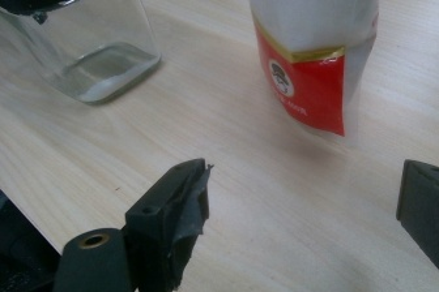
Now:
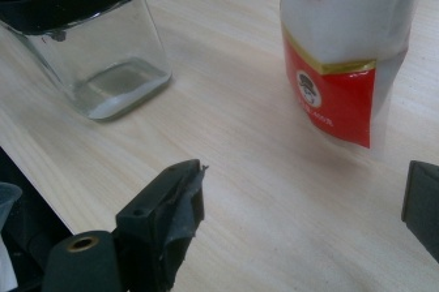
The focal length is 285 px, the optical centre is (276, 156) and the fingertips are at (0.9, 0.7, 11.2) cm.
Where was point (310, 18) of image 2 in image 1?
[277, 6]
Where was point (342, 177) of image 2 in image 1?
[318, 166]
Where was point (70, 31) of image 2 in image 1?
[56, 12]
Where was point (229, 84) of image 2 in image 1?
[204, 76]
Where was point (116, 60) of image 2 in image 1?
[102, 44]
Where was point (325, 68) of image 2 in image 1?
[295, 56]
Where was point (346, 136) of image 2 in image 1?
[320, 124]
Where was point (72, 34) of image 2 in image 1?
[58, 16]
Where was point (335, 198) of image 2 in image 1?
[311, 187]
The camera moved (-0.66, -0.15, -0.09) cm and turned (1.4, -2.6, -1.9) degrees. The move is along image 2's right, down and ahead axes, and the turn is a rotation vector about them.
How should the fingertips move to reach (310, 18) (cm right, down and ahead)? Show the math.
Match in image 1: (277, 6)
Lens distortion: small
With the camera's turn undone = (277, 6) rotated by (-1.4, 2.6, 1.9) degrees = (295, 15)
Parallax in x = 295 - 310 = -15 px
Pixels from centre = 295 - 276 = 19 px
Depth = (focal length · move right - pixels from centre · move ahead) / parallax = (285 · (-0.66) - 19 · (-0.09)) / (-15) = (-188.1 - (-1.71)) / (-15) = -186.39 / (-15) = 12.4 cm
Right of the camera = (x - centre x) · depth / focal length = (310 - 276) · 12.4 / 285 = 1.5 cm
Down from the camera = (y - centre y) · depth / focal length = (18 - 156) · 12.4 / 285 = -6.0 cm
Offset = (right, down, depth) - fingertips = (1.5, -6.0, 12.4) - (0.9, 0.7, 11.2) = (0.6, -6.7, 1.2) cm
Between the fingers? no
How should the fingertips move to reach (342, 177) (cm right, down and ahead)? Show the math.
Match in image 1: (318, 166)
Lens distortion: small, but there's too little parallax to triangulate reliably
Depth by eye ≈ 16.2 cm
Right of the camera = (x - centre x) · depth / focal length = (342 - 276) · 16.2 / 285 = 3.8 cm
Down from the camera = (y - centre y) · depth / focal length = (177 - 156) · 16.2 / 285 = 1.2 cm
Offset = (right, down, depth) - fingertips = (3.8, 1.2, 16.2) - (0.9, 0.7, 11.2) = (2.9, 0.5, 5.0) cm
Between the fingers? no
